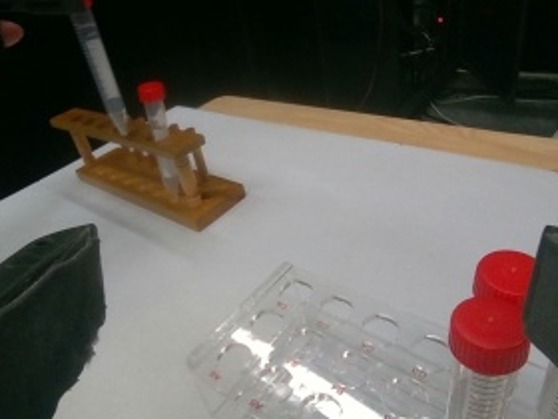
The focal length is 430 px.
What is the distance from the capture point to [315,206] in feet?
1.33

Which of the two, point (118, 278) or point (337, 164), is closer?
point (118, 278)

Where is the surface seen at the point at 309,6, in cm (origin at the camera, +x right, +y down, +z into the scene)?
(10.4, -69.2, 149.2)

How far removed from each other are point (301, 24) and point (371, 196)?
4.292 feet

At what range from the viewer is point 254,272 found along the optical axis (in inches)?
13.70

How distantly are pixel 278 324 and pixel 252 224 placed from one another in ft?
0.65

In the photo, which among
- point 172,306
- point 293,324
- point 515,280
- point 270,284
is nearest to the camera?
point 515,280

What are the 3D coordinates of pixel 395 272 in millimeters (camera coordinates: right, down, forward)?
(85, 46, 320)

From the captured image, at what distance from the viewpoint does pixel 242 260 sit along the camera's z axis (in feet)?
1.19

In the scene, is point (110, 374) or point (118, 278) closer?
point (110, 374)

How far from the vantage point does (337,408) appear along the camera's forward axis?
0.17 metres

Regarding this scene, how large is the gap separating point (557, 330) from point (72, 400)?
0.950 feet

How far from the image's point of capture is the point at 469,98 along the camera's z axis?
1943 millimetres

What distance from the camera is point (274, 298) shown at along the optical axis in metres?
0.22

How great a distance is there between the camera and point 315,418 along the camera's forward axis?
16.7cm

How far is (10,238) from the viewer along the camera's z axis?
460 millimetres

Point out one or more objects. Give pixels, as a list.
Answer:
- clear plastic rack [315, 376]

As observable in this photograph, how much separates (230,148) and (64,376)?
484mm
